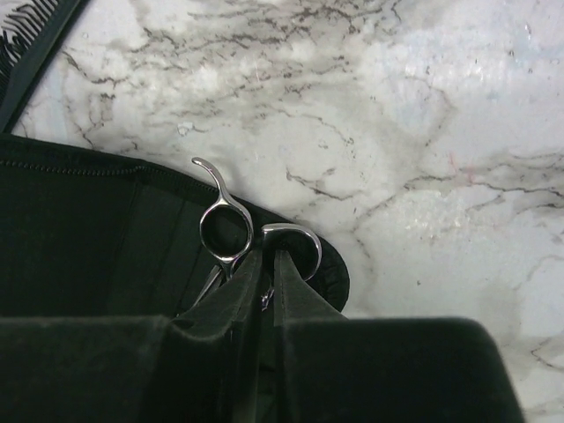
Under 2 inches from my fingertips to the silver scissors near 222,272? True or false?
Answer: true
